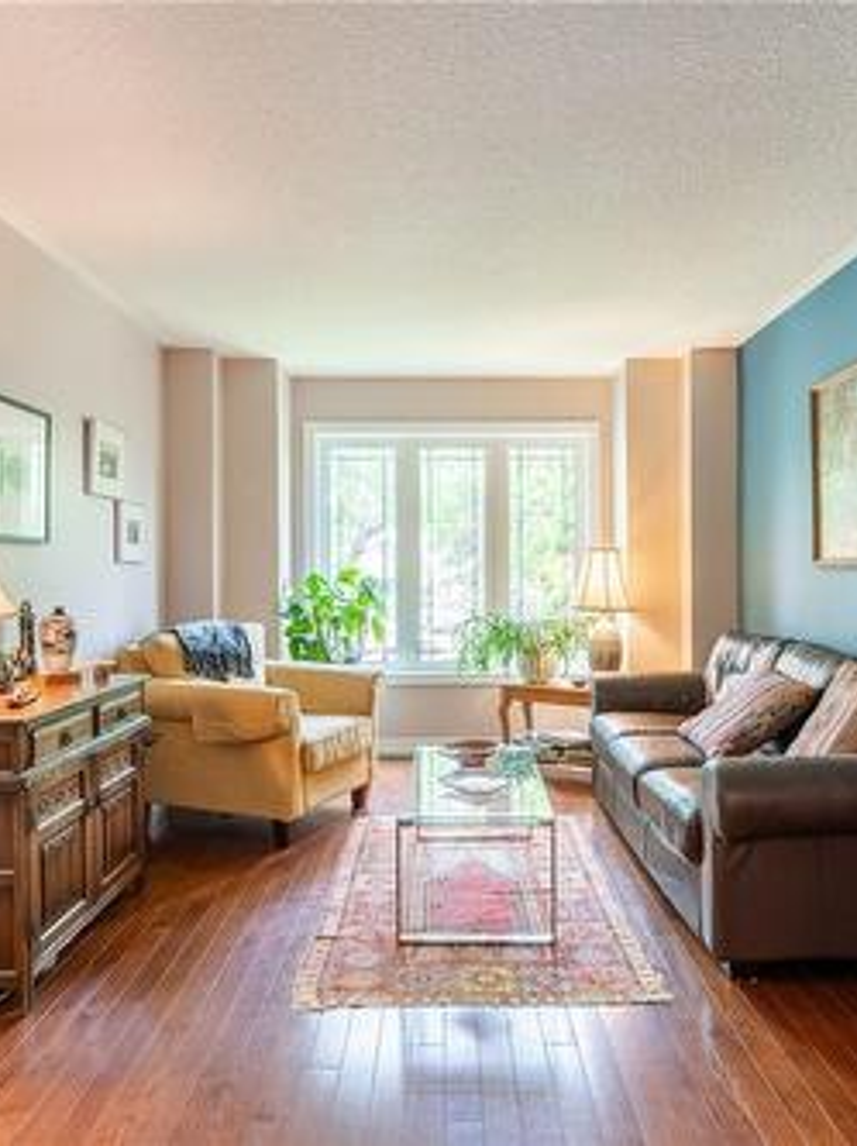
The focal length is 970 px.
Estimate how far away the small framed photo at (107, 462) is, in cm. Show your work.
Opposite edges: (104, 420), (106, 499)
Physical size ≈ 37.1 cm
Size in pixels = √((106 - 104)² + (499 - 420)²) = 79 px
Distance from the camera = focal length × physical size / size in pixels = 970 × 37.1 / 79 = 455.5 cm
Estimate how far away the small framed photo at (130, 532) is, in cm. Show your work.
Opposite edges: (131, 500), (131, 565)
Physical size ≈ 33.6 cm
Size in pixels = 565 - 500 = 65 px
Distance from the camera = focal length × physical size / size in pixels = 970 × 33.6 / 65 = 501.4 cm
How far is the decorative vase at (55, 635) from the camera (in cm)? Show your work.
Opposite edges: (56, 605), (58, 673)
Physical size ≈ 25.2 cm
Size in pixels = √((58 - 56)² + (673 - 605)²) = 68 px
Distance from the camera = focal length × physical size / size in pixels = 970 × 25.2 / 68 = 359.5 cm
